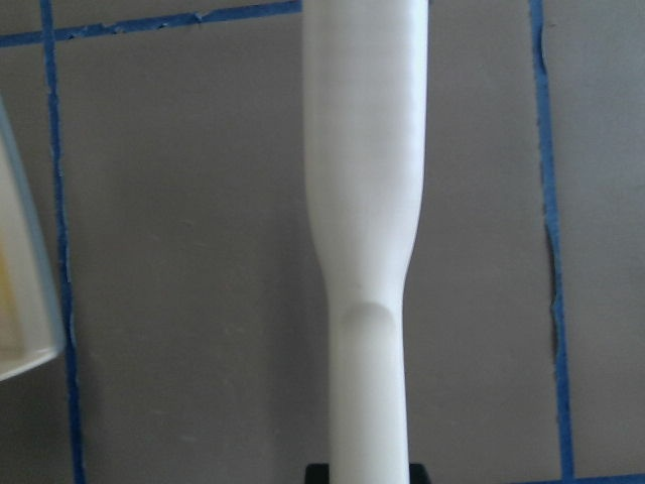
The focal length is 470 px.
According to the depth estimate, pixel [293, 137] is 14.9 inches from the camera.
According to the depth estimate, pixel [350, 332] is 4.9 inches from the camera.
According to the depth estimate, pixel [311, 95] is 5.4 inches from the camera.
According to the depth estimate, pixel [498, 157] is 14.6 inches from the camera.
